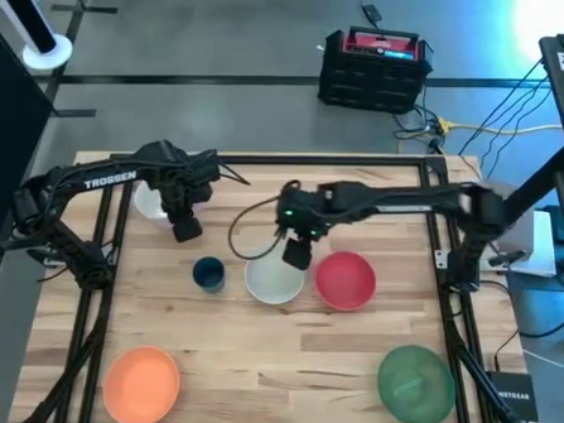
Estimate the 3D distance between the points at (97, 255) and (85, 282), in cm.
8.0
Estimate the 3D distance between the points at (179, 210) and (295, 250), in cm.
27.7
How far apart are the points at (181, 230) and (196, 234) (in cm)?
3.5
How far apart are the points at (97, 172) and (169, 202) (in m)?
0.193
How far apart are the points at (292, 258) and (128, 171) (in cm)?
37.2
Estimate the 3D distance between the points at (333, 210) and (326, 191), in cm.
6.4
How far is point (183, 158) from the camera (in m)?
0.815
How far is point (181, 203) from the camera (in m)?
0.889
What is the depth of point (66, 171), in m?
0.683
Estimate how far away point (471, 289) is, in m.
0.944
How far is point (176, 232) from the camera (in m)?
0.886
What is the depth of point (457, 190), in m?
0.682
